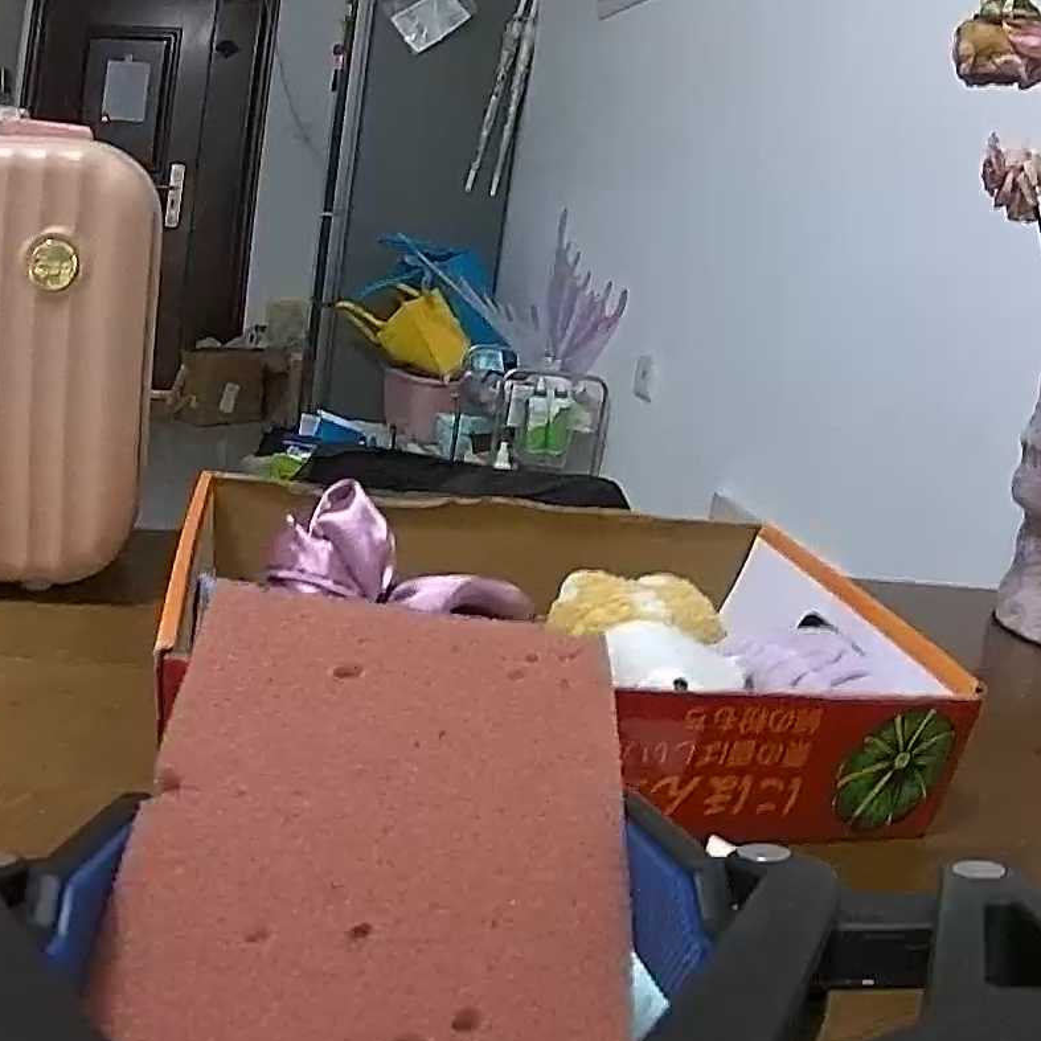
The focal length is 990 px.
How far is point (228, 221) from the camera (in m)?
4.555
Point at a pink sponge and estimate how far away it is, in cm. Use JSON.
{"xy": [388, 847], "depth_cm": 12.7}
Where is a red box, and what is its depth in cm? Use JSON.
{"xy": [824, 754], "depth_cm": 35.2}
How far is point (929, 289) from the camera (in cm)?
110.2
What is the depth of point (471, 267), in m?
2.696
